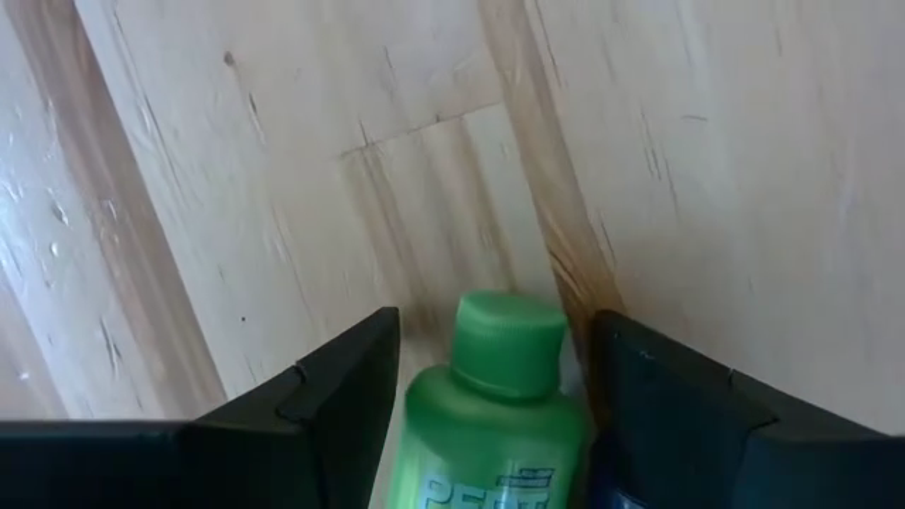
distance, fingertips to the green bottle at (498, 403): 2.5cm
